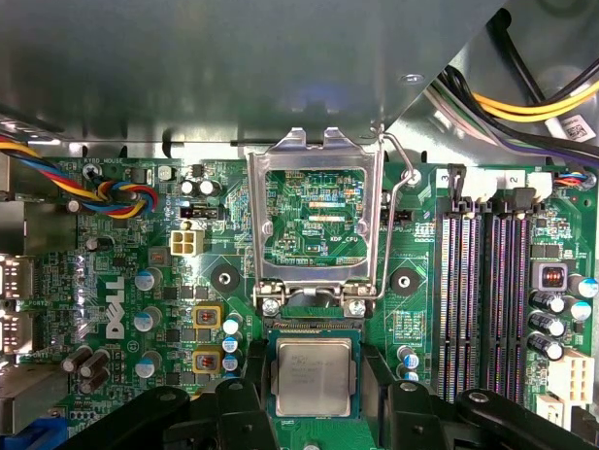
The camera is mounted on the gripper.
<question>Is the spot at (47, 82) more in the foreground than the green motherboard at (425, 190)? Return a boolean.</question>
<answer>True</answer>
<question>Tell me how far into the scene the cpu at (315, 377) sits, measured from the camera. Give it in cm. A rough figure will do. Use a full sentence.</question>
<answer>The estimated depth of the cpu at (315, 377) from the camera is 15 centimetres.</answer>
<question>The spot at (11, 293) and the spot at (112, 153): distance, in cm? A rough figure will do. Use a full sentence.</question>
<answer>The spot at (112, 153) lies at a distance from the spot at (11, 293) of about 7 centimetres.</answer>
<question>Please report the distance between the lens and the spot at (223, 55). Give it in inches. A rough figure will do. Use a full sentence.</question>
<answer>The spot at (223, 55) is at a depth of 3 inches.</answer>
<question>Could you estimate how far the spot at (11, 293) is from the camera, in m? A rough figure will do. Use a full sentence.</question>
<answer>The estimated depth of the spot at (11, 293) from the camera is 0.16 metres.</answer>
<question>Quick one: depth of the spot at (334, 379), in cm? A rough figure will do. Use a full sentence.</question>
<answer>The spot at (334, 379) is at a depth of 15 centimetres.</answer>
